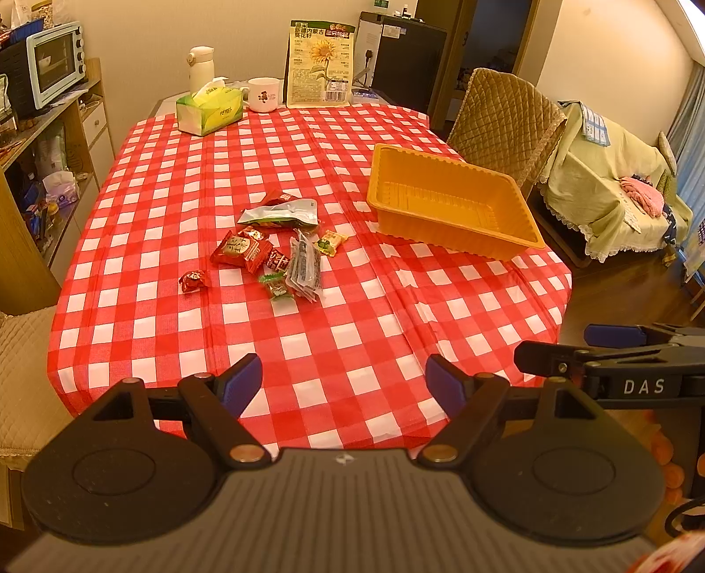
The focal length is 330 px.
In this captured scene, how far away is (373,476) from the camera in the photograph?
5.4 cm

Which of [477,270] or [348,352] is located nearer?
[348,352]

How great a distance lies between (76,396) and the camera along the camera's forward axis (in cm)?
24.5

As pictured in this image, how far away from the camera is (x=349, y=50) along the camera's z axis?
76.7 cm

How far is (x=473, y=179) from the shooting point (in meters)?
0.566

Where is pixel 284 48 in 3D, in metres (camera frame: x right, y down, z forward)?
(-0.304, -1.085, 1.193)

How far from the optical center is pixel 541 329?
408mm

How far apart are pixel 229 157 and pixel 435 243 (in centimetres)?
41.8

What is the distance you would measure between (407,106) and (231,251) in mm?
1225

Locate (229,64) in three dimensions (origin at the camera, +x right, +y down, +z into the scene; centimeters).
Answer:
(-55.4, -100.5, 117.1)

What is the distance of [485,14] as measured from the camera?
7.503ft

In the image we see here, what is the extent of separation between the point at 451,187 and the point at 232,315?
0.450 m

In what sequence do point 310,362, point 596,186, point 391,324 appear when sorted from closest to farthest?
point 310,362, point 391,324, point 596,186

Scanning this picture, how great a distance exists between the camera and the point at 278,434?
275 mm

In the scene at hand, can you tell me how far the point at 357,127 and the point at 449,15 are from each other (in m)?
2.547

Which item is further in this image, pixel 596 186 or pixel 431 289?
pixel 596 186

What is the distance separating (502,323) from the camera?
406 mm
